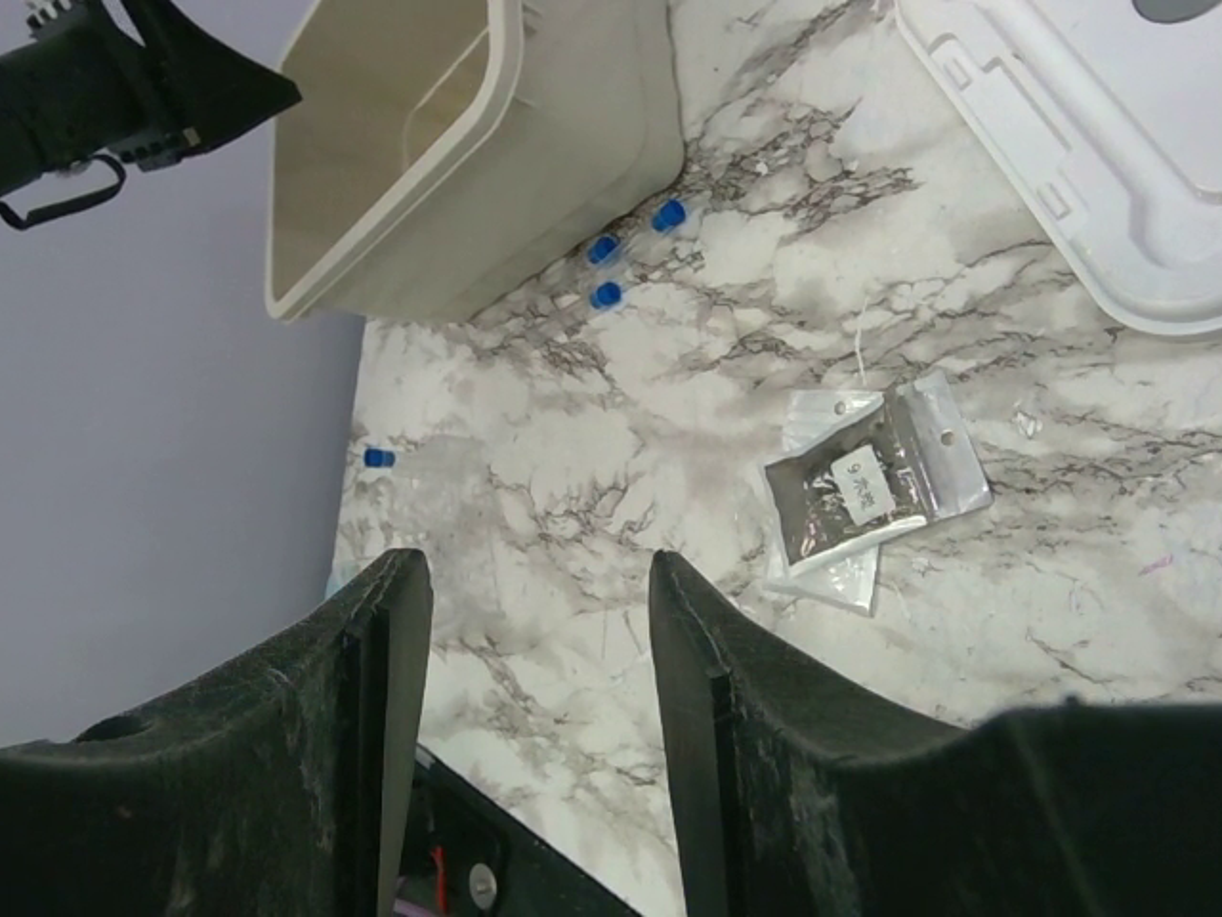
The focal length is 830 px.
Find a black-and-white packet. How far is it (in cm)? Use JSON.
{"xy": [869, 488], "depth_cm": 34.8}
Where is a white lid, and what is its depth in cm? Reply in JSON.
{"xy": [1201, 134], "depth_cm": 26.3}
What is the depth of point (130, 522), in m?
0.72
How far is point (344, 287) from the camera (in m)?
0.53
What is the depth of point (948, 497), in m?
0.33
